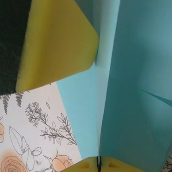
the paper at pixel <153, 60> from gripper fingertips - 6 cm
